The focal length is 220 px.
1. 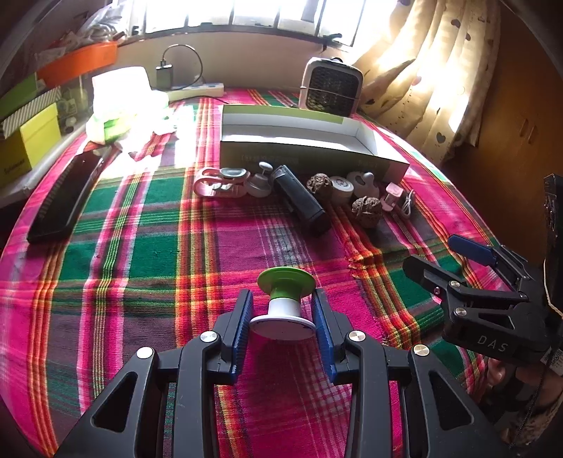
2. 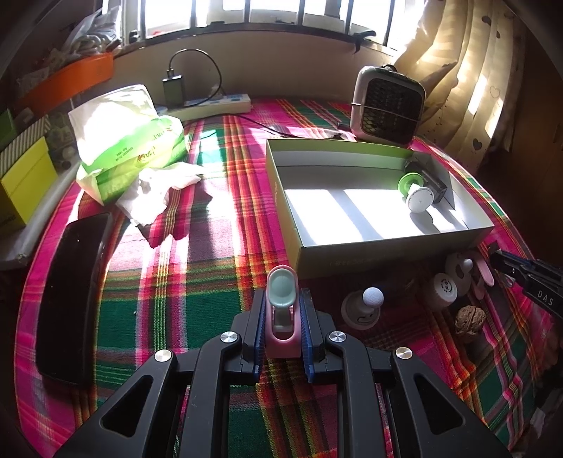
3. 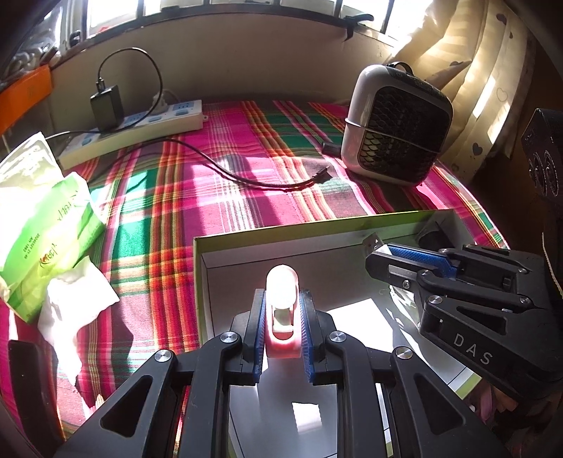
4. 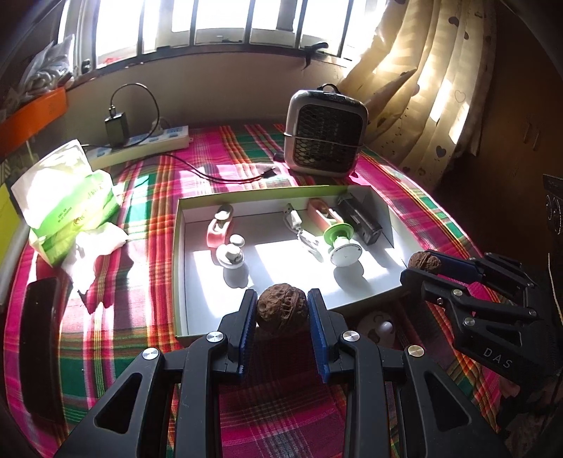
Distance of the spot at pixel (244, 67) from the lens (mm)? around 423 millimetres
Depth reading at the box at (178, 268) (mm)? around 166 millimetres
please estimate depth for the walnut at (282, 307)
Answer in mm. around 108 millimetres
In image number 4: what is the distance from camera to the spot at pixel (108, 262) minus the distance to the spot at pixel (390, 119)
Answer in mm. around -350 millimetres
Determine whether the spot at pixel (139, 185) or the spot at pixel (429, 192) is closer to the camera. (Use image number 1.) the spot at pixel (139, 185)
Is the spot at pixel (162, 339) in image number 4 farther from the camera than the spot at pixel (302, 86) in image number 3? no
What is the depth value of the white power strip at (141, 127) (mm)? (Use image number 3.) around 228 millimetres
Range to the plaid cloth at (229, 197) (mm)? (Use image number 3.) around 189 millimetres
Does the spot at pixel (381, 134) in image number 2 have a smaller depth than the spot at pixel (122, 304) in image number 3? no
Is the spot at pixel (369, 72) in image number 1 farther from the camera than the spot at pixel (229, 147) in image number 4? yes
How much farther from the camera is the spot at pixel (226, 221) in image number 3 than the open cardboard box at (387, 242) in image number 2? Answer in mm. 45 millimetres
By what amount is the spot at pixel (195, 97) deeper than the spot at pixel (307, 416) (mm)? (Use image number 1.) around 320 millimetres
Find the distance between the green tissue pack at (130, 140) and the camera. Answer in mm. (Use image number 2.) around 199 millimetres
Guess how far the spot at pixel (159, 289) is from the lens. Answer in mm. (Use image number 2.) around 135 millimetres
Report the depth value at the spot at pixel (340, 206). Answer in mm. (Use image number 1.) around 208 millimetres
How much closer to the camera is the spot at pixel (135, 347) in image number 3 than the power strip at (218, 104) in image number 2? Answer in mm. 242 millimetres
